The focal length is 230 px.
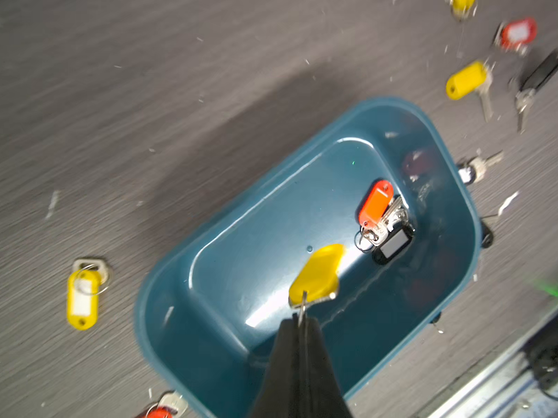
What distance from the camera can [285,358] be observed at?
0.071m

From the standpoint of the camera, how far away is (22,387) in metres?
0.207

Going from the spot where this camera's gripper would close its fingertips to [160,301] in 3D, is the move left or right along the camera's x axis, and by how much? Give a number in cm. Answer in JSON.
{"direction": "left", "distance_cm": 9.2}

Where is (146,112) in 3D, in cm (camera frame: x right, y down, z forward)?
(-10.6, -7.4, 19.5)

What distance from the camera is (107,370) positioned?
0.215 meters

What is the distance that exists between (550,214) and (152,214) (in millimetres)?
449

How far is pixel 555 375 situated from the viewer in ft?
0.928

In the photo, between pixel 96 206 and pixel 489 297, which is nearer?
pixel 96 206

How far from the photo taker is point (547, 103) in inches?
9.88

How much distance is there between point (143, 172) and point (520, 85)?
398mm

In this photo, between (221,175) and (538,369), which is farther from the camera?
(538,369)

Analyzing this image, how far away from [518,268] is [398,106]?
0.278 metres

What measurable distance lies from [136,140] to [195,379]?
6.96 inches

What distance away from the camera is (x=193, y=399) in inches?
6.36

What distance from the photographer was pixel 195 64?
19.6 centimetres

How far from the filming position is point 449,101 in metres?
0.232

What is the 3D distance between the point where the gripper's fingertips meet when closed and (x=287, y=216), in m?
0.127

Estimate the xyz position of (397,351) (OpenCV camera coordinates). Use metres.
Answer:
(0.091, 0.102, 0.176)

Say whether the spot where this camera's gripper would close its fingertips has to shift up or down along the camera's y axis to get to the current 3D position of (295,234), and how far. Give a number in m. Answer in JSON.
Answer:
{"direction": "up", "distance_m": 0.026}

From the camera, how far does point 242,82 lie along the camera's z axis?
7.95 inches

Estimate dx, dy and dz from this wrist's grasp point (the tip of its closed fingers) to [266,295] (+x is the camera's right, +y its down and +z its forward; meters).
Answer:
(-0.017, 0.028, 0.125)

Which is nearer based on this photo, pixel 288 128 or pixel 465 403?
pixel 288 128

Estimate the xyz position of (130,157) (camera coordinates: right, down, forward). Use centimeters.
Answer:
(-12.0, -4.0, 19.7)

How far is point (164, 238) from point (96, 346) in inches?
4.04

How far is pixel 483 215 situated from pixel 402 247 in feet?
0.370
